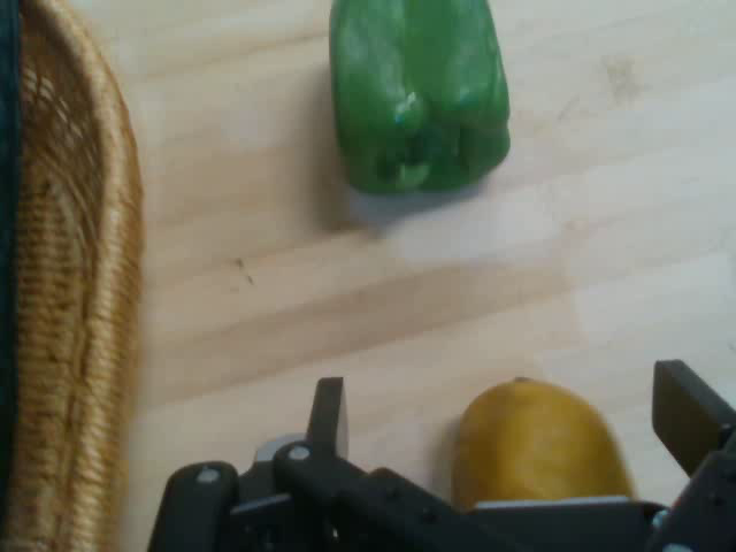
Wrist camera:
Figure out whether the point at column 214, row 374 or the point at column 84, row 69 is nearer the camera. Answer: The point at column 84, row 69.
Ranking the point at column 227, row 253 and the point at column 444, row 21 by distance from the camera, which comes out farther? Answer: The point at column 227, row 253.
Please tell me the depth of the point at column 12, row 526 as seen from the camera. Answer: 23.4 centimetres.
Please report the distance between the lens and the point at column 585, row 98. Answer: 30.1 centimetres.
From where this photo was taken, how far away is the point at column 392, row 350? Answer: 27.2 centimetres.
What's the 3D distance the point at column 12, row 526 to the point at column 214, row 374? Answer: 8.3 centimetres.
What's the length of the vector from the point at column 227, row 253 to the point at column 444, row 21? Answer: 12.3 centimetres.
